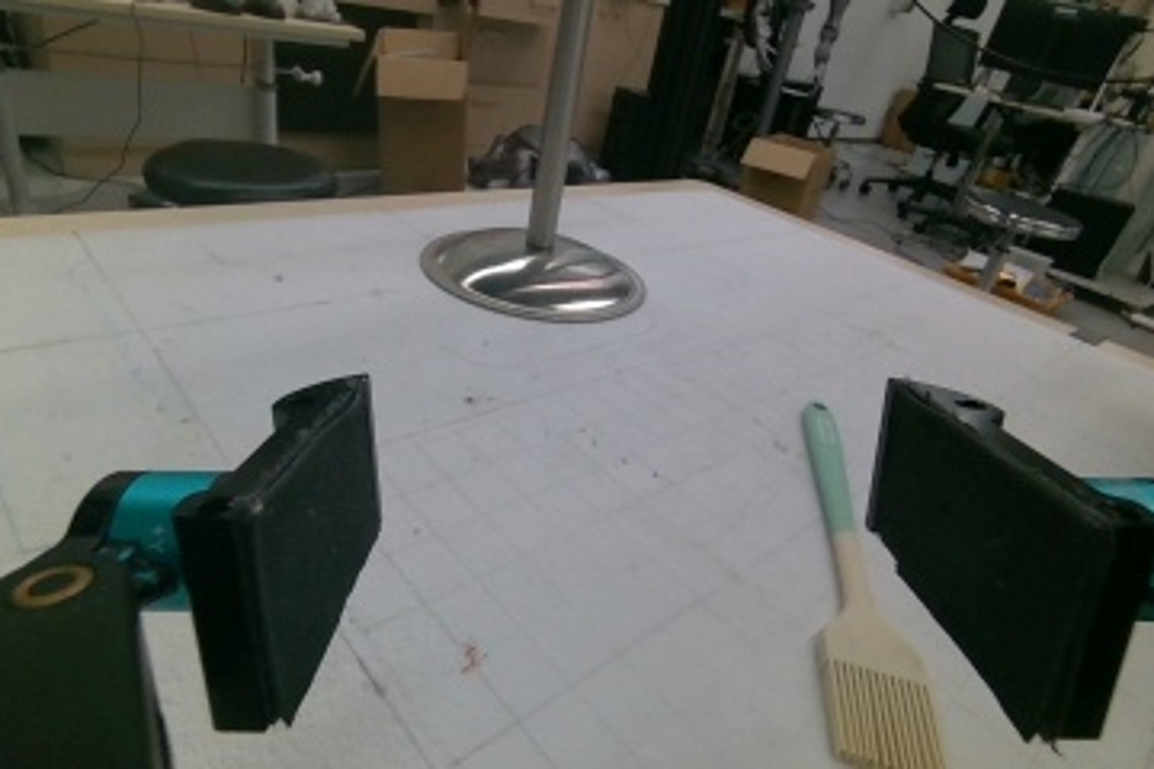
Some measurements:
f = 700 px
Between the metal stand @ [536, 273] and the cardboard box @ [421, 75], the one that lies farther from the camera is the cardboard box.
